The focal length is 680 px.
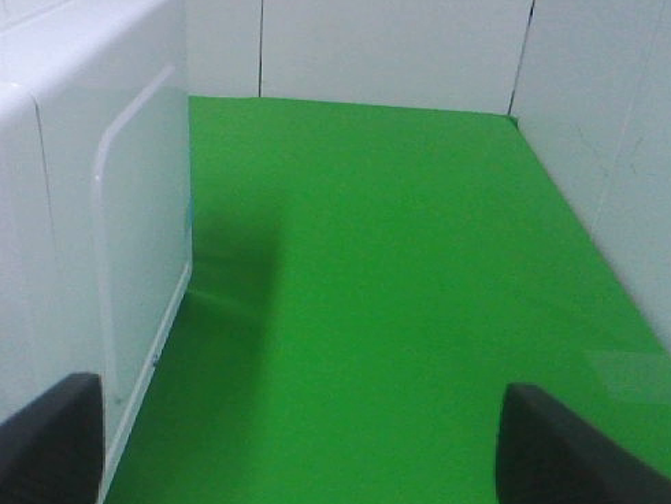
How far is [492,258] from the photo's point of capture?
648 mm

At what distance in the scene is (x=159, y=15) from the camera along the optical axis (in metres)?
0.386

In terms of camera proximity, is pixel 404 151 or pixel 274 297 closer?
pixel 274 297

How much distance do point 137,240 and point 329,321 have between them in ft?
0.667

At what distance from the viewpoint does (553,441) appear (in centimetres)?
10.2

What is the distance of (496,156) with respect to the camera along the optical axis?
868 mm

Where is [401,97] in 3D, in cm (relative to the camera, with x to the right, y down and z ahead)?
(9.1, -21.3, 94.7)

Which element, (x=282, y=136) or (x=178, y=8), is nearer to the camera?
(x=178, y=8)

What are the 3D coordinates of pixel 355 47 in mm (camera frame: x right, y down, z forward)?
(26, -272, 912)

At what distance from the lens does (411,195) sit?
2.483 feet

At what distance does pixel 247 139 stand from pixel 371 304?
38.0cm

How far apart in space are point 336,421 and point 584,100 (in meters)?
0.461

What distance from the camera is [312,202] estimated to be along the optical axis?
2.370 ft

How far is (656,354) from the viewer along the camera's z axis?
0.538 m

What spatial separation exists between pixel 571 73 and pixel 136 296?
1.856 ft

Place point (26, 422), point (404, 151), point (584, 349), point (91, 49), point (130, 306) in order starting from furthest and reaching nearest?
point (404, 151)
point (584, 349)
point (130, 306)
point (91, 49)
point (26, 422)

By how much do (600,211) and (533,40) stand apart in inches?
12.15

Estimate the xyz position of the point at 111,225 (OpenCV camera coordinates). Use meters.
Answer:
(-0.109, -0.013, 0.328)

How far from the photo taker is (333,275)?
59.8 centimetres

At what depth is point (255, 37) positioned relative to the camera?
897mm

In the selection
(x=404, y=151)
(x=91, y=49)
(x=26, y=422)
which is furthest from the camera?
(x=404, y=151)

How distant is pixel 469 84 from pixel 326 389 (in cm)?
59.9

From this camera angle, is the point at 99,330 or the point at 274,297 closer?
the point at 99,330
